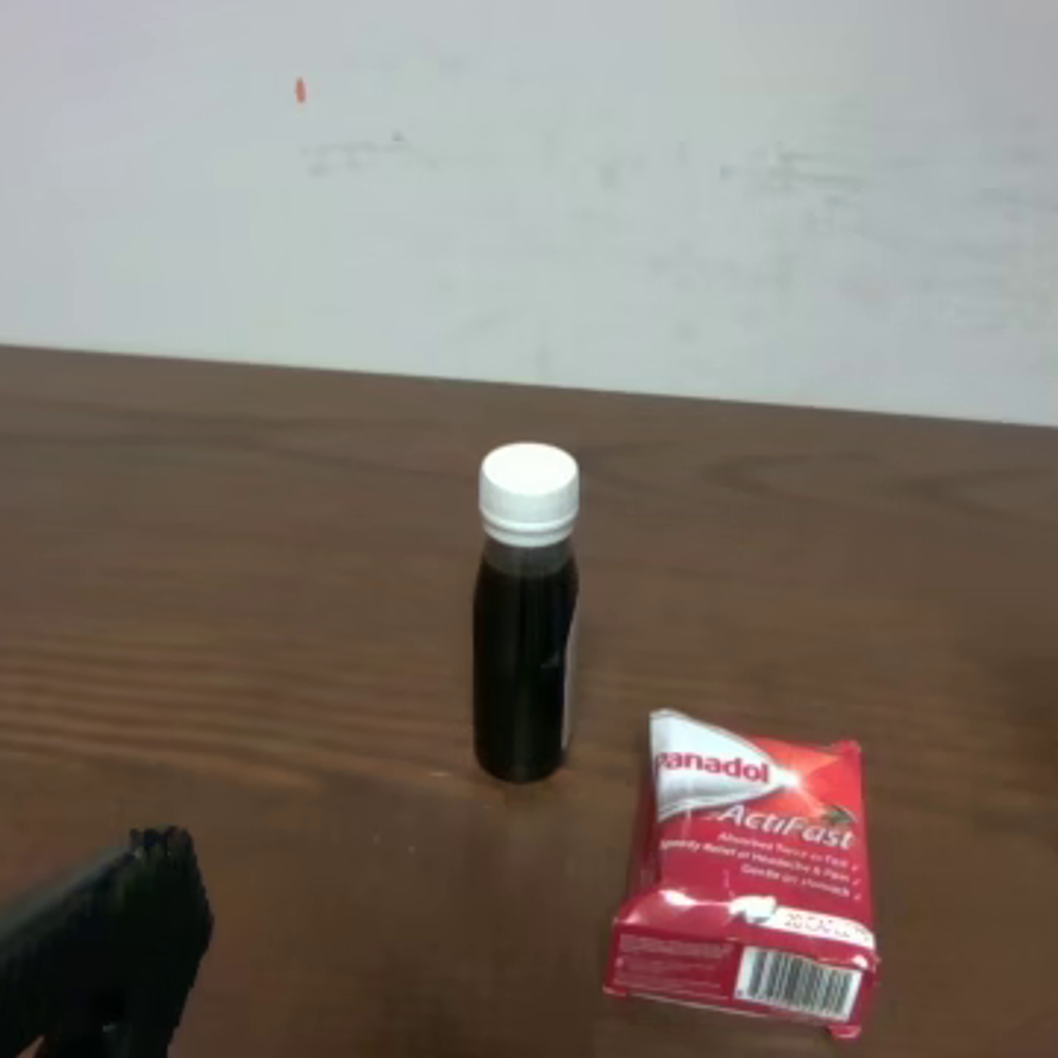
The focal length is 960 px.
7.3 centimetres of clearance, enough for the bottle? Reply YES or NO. YES
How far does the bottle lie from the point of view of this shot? ~28.1 centimetres
